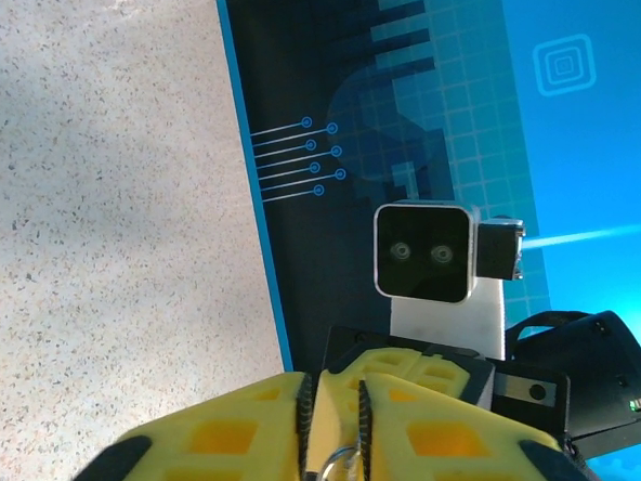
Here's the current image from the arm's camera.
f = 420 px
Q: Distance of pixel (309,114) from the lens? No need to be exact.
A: It's about 27 inches away.
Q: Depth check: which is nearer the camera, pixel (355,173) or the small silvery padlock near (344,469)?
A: Pretty sure it's the small silvery padlock near (344,469).
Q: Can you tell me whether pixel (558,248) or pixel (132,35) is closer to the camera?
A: That's pixel (132,35).
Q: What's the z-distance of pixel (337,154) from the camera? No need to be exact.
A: That's 27 inches.
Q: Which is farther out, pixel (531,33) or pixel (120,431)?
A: Pixel (531,33), it's more distant.
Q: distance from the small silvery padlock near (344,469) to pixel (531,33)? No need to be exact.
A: I get 27 inches.
